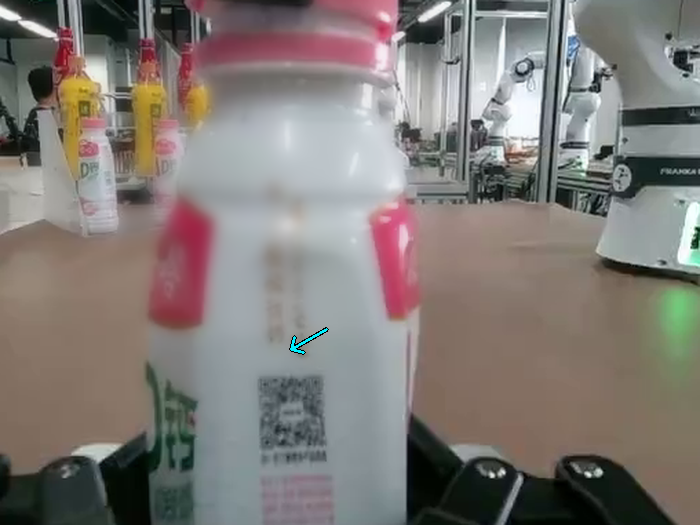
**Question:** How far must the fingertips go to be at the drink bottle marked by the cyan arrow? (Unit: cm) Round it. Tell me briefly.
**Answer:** 7 cm from the fingertips.

